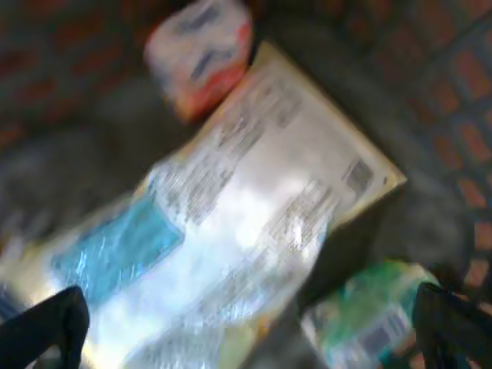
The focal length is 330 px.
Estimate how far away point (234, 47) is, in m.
0.168
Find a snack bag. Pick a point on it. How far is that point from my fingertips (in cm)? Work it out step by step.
Where the fingertips would meet: at (250, 303), depth ≈ 9.5 cm
Snack bag: at (198, 44), depth ≈ 16.1 cm
Forward = object depth − fingertip depth = 16.1 − 9.5 = 6.6 cm
Right of the fingertips ≈ -2.6 cm
Down from the fingertips ≈ -10.2 cm
Straight-line distance = √(forward² + right² + down²) = √(6.6² + (-2.6)² + (-10.2)²) = 12.4 cm
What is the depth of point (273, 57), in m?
0.209
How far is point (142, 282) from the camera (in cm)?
17.4
